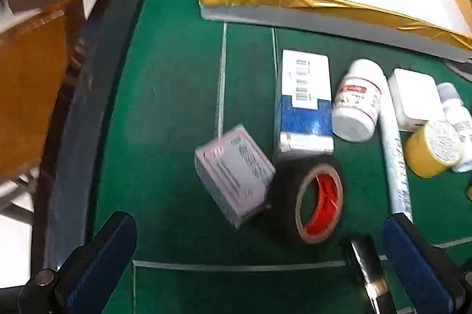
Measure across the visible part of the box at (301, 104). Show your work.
True size ~ 3.7 cm
Endpoints: (276, 104), (331, 104)
Size in the image = 331 - 276 = 55 px
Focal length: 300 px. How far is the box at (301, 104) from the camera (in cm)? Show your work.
Distance from the camera = focal length * true size / size in the image = 300 * 3.7 / 55 = 20.2 cm
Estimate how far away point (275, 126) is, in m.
0.212
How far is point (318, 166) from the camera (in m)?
0.165
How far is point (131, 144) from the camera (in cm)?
20.0
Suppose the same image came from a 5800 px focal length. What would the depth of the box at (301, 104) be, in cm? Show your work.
Distance from the camera = focal length * true size / size in the image = 5800 * 3.7 / 55 = 390.2 cm
